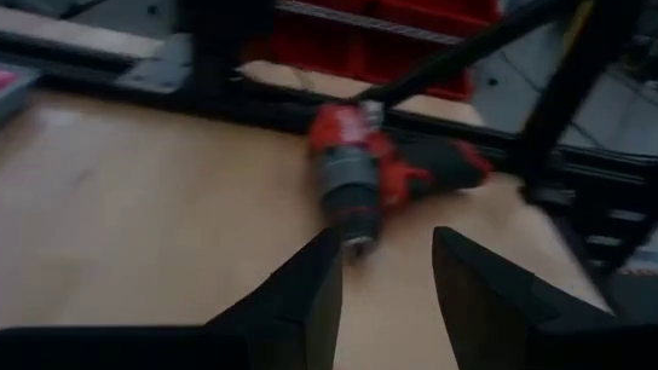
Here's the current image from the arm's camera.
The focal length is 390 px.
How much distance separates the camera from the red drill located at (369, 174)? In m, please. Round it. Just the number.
0.30

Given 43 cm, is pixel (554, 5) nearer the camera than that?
yep

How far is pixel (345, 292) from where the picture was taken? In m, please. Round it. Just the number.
0.27

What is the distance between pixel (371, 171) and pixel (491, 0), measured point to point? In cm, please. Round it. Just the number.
178

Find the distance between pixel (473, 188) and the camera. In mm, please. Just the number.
384

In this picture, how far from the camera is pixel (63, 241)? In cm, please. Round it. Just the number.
26

